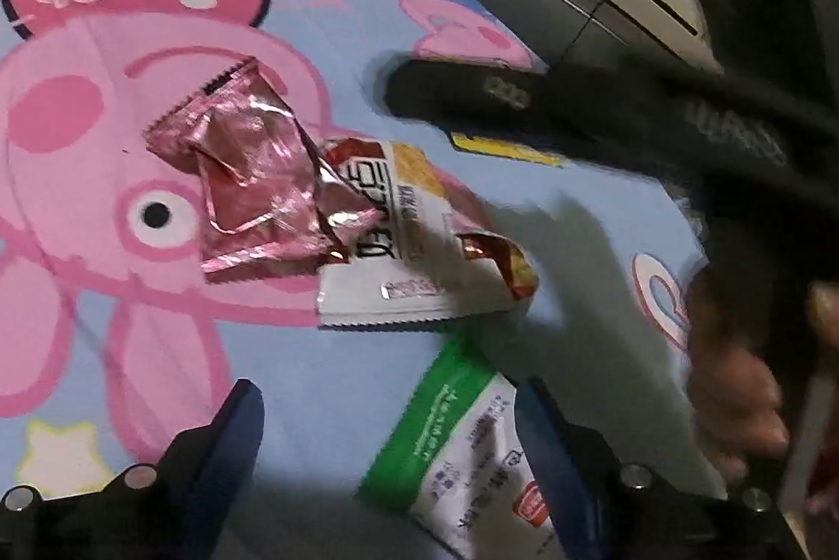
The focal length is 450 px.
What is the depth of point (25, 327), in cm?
10.2
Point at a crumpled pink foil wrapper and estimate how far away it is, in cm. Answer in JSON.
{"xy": [246, 182], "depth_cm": 14.8}
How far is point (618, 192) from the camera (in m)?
0.31
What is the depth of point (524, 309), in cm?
19.6
